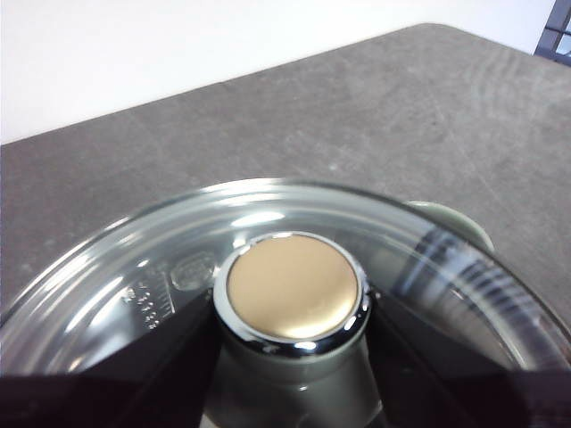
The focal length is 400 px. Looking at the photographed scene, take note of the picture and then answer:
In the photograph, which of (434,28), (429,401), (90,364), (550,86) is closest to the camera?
(429,401)

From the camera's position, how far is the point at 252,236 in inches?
7.68

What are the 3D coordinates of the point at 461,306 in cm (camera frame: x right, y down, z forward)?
(7.0, 3.8, 16.8)

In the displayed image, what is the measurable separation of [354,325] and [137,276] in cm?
11.3

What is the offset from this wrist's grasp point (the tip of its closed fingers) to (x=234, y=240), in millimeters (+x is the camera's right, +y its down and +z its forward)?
(-28, -15, 61)

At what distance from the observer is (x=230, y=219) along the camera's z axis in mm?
197

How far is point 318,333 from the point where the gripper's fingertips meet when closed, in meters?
0.04

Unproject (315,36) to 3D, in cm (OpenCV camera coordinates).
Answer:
(4.2, -32.2, 73.2)

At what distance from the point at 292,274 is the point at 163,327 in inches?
1.36

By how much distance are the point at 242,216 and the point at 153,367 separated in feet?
0.40

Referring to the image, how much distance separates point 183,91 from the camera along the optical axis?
25.01 inches

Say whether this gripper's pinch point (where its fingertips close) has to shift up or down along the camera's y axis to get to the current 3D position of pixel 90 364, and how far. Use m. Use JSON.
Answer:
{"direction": "down", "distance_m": 0.030}

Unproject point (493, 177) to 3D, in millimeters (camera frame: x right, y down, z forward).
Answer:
(242, -44, 488)

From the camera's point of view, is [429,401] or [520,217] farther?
[520,217]

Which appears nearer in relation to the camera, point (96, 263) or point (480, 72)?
point (96, 263)

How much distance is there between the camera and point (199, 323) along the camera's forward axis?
0.10 m

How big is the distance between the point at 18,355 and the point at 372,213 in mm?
154

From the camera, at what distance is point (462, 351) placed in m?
0.09

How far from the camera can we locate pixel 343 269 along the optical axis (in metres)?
0.11

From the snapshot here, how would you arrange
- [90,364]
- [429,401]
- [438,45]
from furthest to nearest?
1. [438,45]
2. [90,364]
3. [429,401]

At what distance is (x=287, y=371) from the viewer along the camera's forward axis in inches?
3.85

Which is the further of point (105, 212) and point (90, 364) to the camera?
point (105, 212)

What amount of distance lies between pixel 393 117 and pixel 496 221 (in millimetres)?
226

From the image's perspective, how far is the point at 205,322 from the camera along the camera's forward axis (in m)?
0.11

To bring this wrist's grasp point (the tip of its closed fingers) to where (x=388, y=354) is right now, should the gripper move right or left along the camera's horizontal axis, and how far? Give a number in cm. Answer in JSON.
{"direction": "right", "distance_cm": 2.4}

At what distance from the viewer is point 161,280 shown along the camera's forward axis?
18.0cm

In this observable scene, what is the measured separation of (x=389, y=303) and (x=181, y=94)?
58.7 cm
